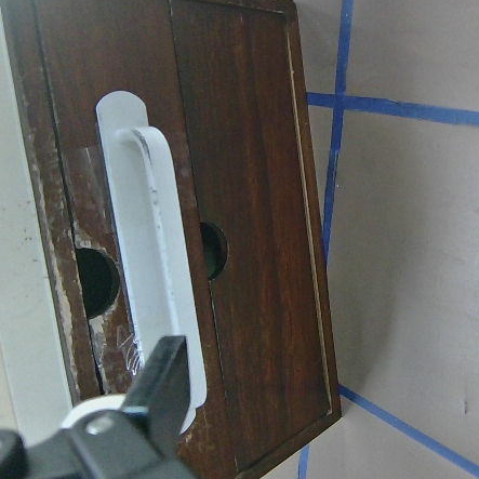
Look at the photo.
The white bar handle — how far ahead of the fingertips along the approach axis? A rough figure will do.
119 mm

